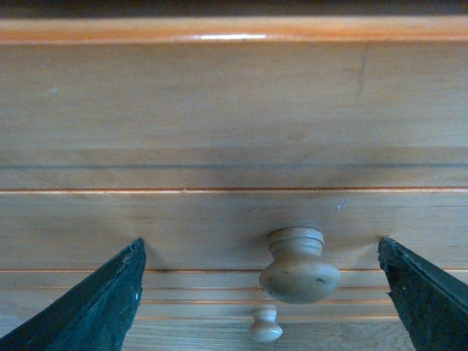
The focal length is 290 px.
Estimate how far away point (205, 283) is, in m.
0.135
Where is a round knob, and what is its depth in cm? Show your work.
Position in the image: (297, 277)
Edges: (299, 227), (299, 303)
Size in pixels = 303 - 227 = 76 px
Physical size: about 2.3 cm
Distance from the camera = focal length * physical size / size in pixels = 290 * 2.3 / 76 = 8.8 cm
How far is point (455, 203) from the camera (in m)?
0.080
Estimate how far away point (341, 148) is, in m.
0.061
